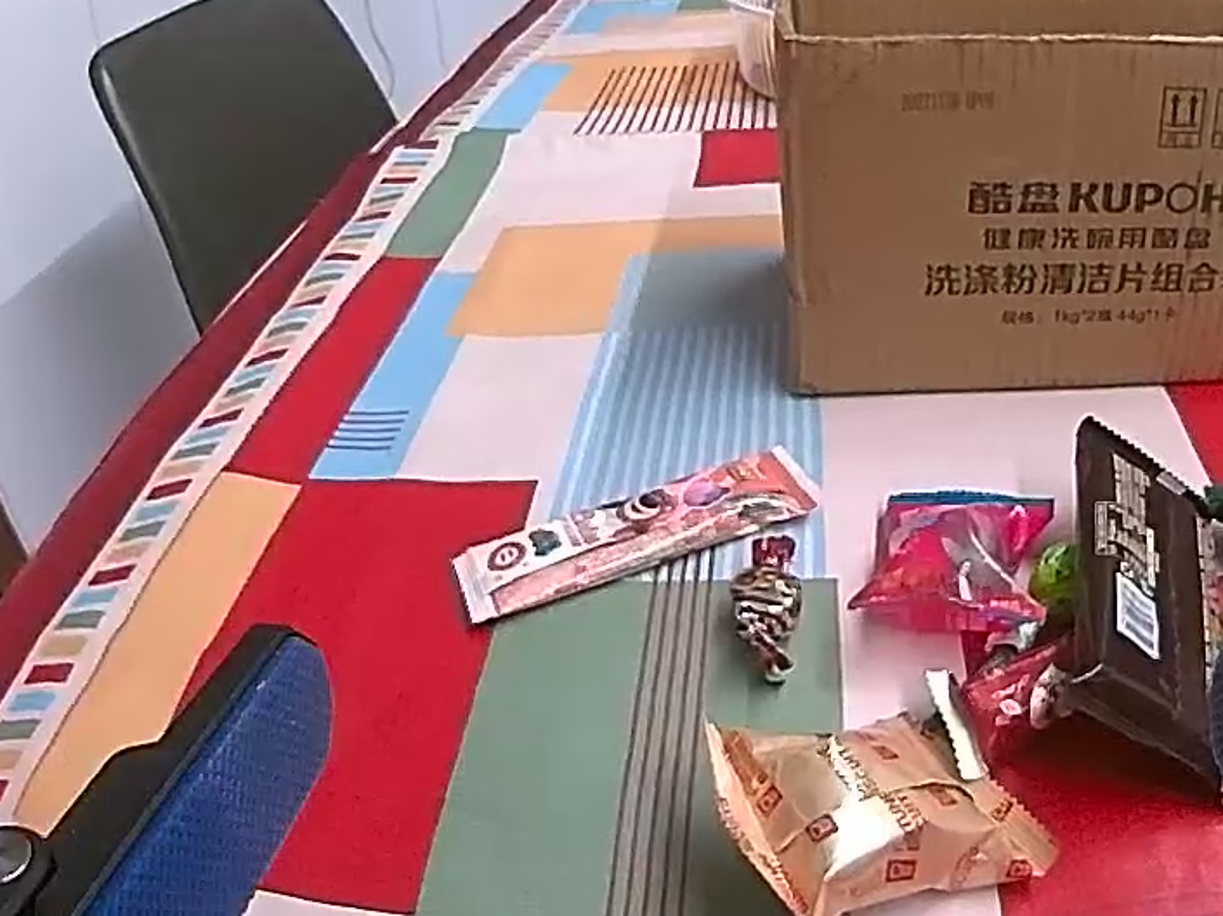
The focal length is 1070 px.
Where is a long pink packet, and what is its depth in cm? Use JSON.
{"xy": [566, 556], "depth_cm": 34.3}
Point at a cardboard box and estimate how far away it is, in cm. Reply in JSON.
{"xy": [1046, 172], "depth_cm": 37.7}
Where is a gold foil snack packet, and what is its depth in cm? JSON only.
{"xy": [845, 821], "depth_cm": 21.3}
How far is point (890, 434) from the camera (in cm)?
40.9
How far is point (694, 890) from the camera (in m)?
0.241
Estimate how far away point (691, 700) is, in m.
0.299
